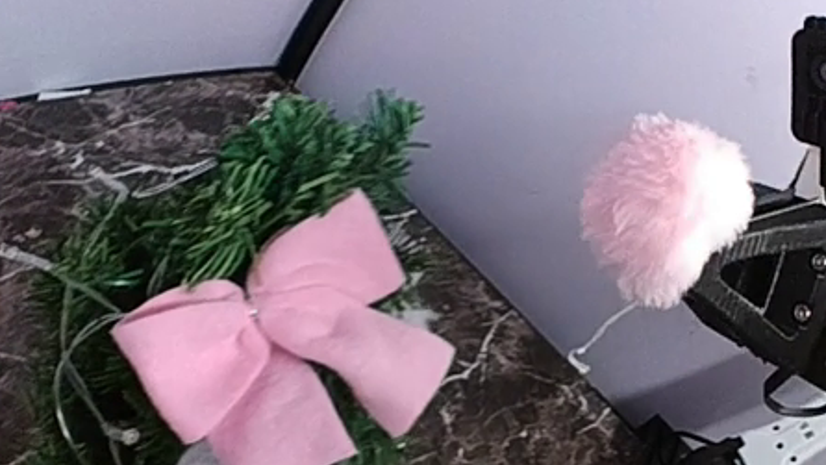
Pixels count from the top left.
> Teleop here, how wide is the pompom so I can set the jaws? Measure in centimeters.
Roughly 4.6 centimeters
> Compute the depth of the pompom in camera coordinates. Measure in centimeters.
Roughly 17.9 centimeters
